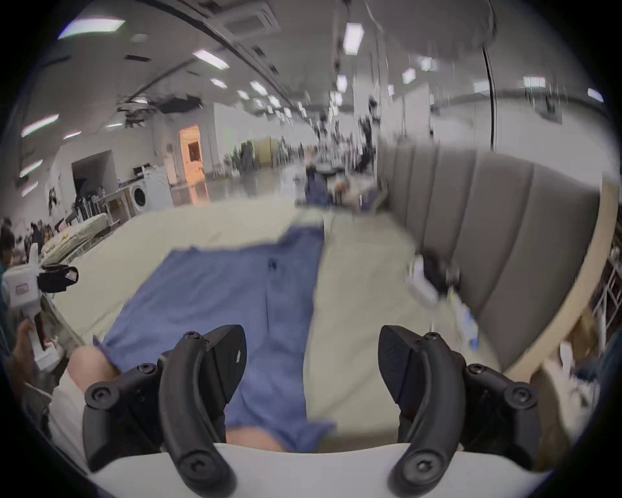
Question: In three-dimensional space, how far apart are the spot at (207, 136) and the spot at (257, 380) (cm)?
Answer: about 796.8 cm

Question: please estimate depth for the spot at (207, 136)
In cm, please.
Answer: about 550.7 cm

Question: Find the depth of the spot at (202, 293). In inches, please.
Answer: about 15.6 in

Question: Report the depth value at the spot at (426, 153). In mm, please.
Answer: about 472 mm

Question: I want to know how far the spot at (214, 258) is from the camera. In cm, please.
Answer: about 53.1 cm

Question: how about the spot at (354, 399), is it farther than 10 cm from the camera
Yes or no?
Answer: yes

